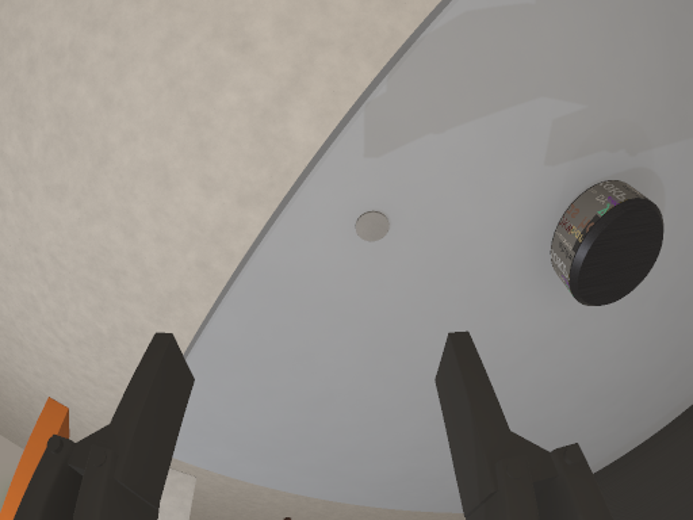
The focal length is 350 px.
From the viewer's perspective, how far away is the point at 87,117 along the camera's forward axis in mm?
682

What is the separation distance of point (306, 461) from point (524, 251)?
349 mm

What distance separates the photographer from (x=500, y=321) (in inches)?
9.86

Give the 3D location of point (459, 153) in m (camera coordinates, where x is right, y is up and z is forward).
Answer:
(0.060, 0.057, 0.175)

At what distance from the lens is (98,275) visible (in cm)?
96.9

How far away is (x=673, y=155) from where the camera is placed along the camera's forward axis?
16.9 centimetres

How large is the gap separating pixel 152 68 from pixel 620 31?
2.790 ft

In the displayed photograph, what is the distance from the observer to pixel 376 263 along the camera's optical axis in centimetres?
21.5

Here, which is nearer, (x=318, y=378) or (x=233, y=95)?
(x=318, y=378)

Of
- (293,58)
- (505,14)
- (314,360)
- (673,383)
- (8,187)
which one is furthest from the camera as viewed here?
(8,187)

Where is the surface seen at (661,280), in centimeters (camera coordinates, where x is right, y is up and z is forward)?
(29.8, -2.0, 23.9)

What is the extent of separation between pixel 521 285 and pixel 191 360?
26.5 centimetres

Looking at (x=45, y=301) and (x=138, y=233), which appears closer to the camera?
(x=138, y=233)

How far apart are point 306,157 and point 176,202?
366 millimetres

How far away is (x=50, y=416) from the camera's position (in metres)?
1.396

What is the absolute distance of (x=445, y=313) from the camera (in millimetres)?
242

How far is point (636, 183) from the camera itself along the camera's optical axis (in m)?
0.183
